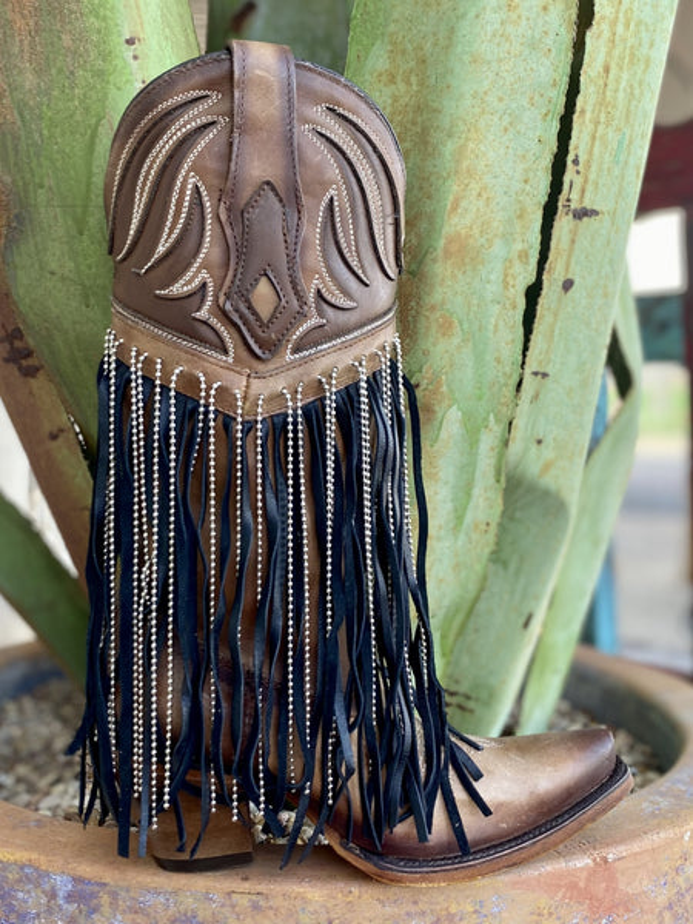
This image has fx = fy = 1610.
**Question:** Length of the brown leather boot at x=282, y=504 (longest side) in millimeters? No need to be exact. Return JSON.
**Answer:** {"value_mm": 373}

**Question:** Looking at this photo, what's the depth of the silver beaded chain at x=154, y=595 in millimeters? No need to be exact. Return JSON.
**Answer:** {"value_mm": 737}

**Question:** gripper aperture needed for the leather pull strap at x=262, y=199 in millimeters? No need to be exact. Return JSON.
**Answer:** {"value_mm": 35}

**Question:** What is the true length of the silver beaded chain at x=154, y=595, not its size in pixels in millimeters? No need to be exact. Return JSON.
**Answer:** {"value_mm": 213}

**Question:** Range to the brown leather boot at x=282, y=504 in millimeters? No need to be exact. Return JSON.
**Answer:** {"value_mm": 734}

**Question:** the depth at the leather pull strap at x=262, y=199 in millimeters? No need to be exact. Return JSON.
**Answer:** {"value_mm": 707}

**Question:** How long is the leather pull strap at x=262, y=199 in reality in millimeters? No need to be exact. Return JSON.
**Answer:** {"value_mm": 137}

